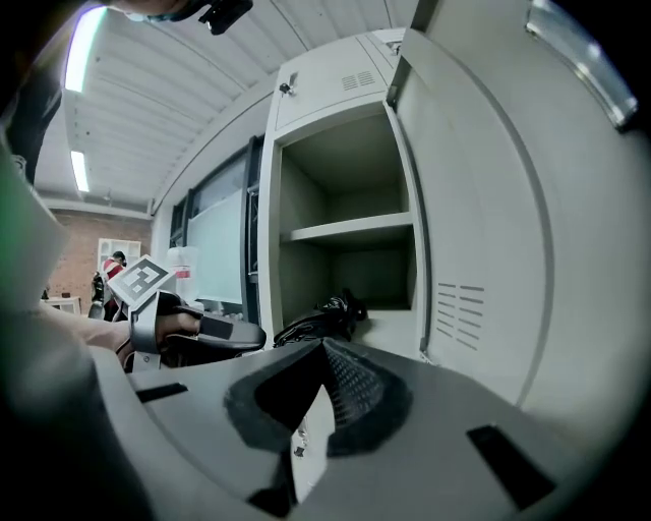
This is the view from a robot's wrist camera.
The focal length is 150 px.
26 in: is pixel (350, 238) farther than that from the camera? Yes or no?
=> no
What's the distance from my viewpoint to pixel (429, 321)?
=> Close to 0.169 m.
